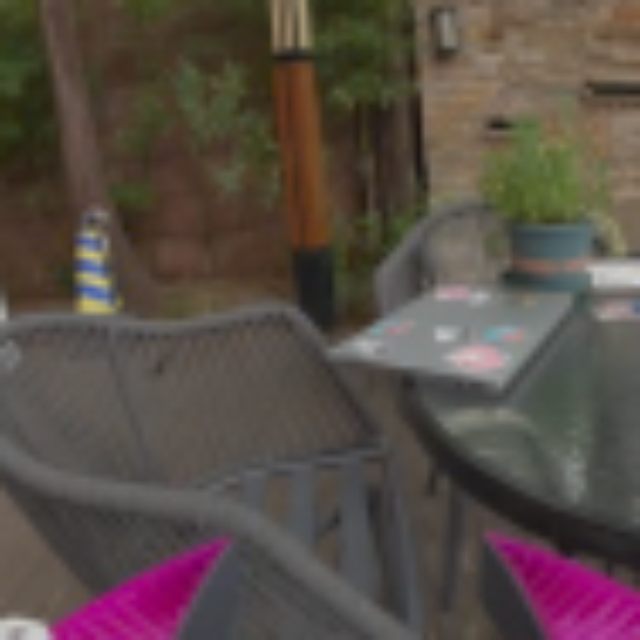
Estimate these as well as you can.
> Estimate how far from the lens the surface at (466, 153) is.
It's about 11.5 feet away.
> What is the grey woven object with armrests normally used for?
sitting on
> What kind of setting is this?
an outdoor patio or garden
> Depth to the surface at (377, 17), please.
Approximately 9.0 feet.
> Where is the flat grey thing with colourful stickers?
It is on the glass-topped table, sticking out over the edge.
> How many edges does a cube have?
A cube has twelve edges.
